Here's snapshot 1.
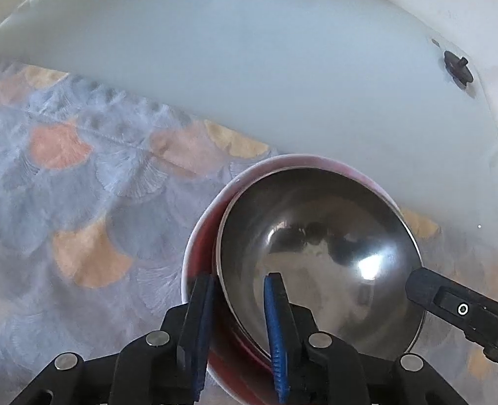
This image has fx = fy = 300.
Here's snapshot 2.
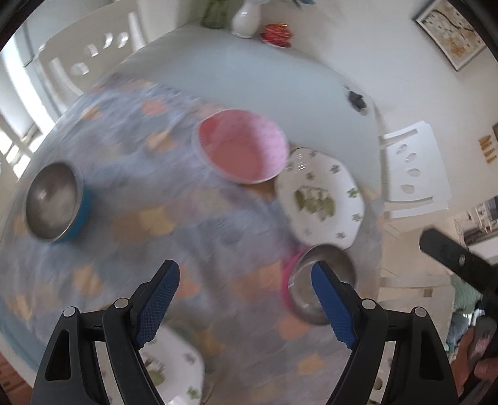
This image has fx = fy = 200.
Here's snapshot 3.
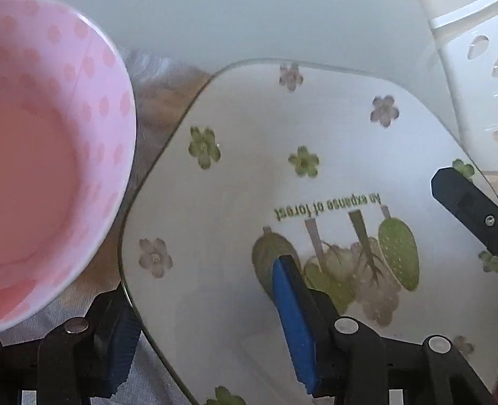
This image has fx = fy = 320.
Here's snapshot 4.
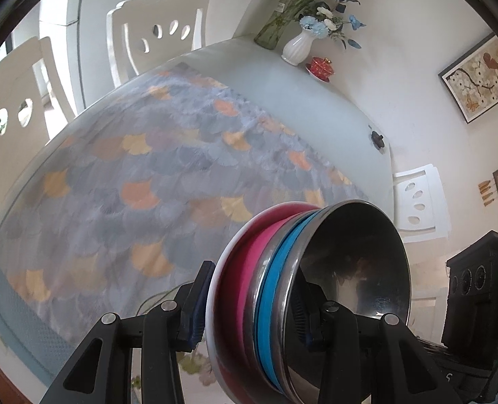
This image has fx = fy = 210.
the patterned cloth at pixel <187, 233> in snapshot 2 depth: 0.27 metres.
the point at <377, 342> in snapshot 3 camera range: 0.07 metres.
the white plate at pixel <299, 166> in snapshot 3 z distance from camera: 0.15 metres.
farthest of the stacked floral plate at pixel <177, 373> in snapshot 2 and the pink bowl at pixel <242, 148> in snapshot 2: The pink bowl.
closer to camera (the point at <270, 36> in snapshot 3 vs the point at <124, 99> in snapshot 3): The point at <124, 99> in snapshot 3.
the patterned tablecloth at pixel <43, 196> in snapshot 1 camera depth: 0.18 metres.
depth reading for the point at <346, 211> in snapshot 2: 0.35 metres.
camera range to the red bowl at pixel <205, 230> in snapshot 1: 0.13 metres.
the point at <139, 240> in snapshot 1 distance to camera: 0.18 metres.
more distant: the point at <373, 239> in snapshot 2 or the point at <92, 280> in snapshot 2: The point at <373, 239> in snapshot 2.
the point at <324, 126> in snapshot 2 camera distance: 0.45 metres.
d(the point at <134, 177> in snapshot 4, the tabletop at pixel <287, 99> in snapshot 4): 0.44 metres.
